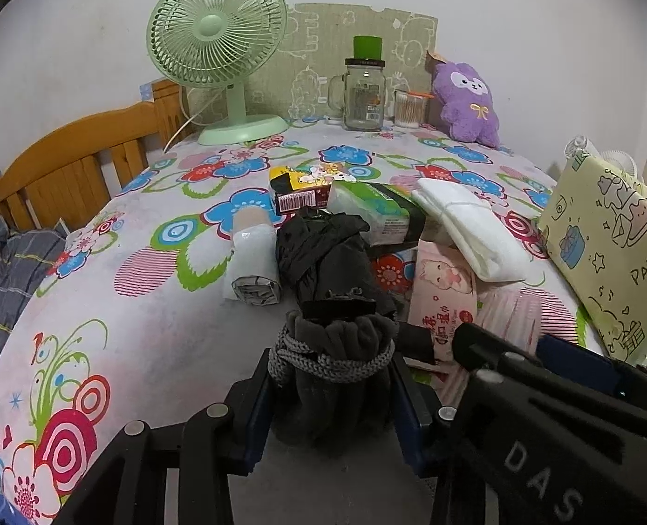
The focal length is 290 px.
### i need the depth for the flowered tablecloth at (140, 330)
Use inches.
It's about 5.7 in away.

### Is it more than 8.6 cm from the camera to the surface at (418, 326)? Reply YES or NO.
YES

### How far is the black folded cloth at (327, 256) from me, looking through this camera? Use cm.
Roughly 14.5 cm from the viewpoint.

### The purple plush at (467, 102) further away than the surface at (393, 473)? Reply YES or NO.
YES

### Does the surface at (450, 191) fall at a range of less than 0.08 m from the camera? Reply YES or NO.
NO

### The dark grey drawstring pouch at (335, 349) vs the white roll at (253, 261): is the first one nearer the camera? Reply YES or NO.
YES

